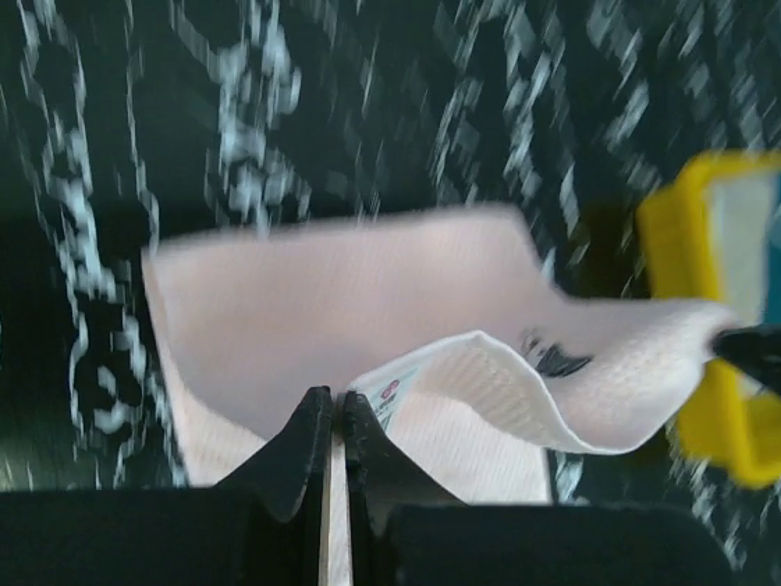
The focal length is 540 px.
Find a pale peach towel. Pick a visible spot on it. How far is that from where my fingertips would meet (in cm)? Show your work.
Where the fingertips would meet: at (340, 409), depth ≈ 14.9 cm
Pale peach towel: at (259, 320), depth ≈ 32.5 cm
Ahead = object depth − fingertip depth = 32.5 − 14.9 = 17.6 cm
Right of the fingertips ≈ -5.0 cm
Down from the fingertips ≈ -3.0 cm
Straight-line distance = √(ahead² + right² + down²) = √(17.6² + (-5.0)² + (-3.0)²) = 18.5 cm
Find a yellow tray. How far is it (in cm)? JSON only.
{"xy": [739, 432], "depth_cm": 39.5}
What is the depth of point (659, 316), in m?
0.231
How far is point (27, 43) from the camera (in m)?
0.299
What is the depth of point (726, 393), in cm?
39.7
